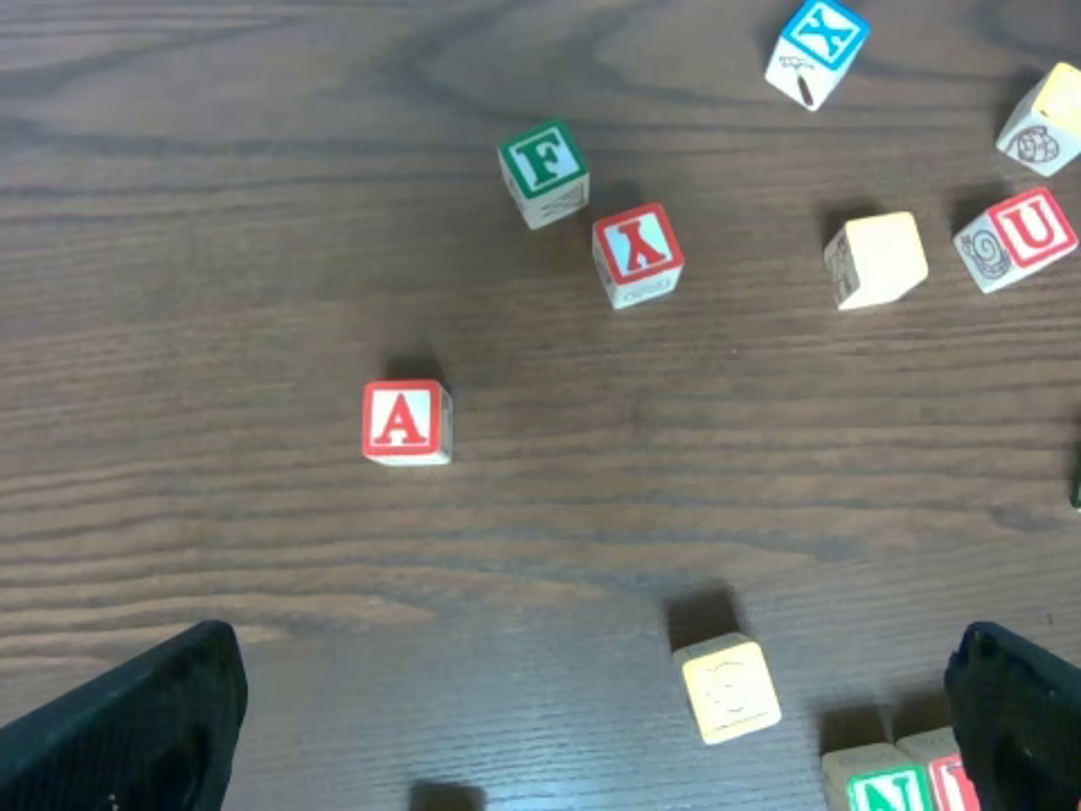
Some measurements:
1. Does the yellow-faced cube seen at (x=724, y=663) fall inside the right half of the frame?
Yes.
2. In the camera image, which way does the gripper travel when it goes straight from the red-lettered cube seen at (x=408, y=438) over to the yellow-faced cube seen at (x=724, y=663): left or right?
Right.
